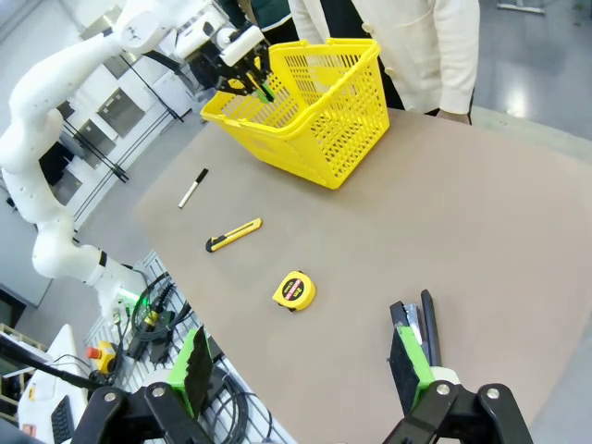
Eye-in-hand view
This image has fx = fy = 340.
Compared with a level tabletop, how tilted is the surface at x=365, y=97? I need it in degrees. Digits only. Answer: 83
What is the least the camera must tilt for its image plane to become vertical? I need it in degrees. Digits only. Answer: 43
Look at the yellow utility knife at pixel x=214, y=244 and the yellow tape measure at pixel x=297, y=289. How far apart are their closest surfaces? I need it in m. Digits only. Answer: 0.170
